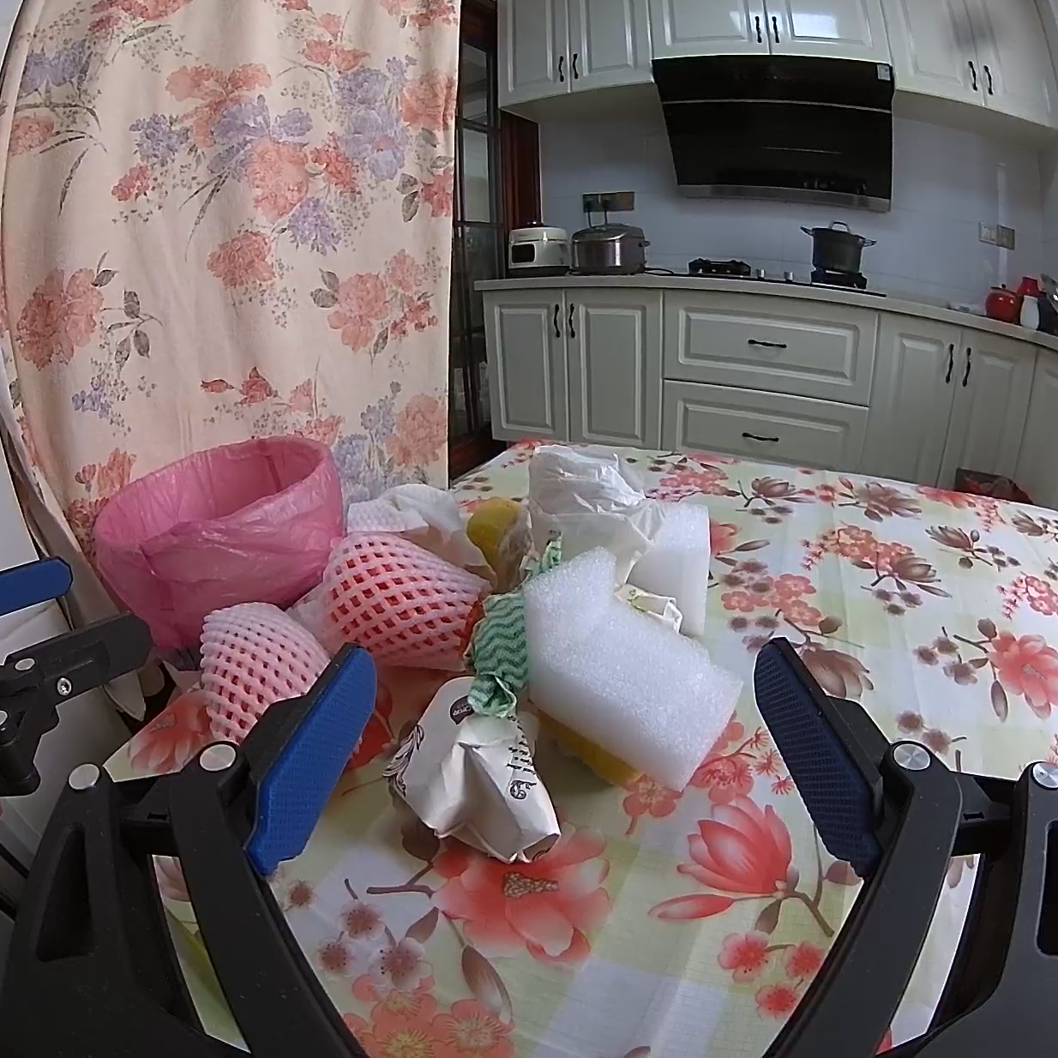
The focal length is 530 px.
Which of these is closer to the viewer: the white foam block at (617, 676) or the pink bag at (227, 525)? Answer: The white foam block, I think.
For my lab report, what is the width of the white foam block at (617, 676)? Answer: Around 5.9 centimetres across.
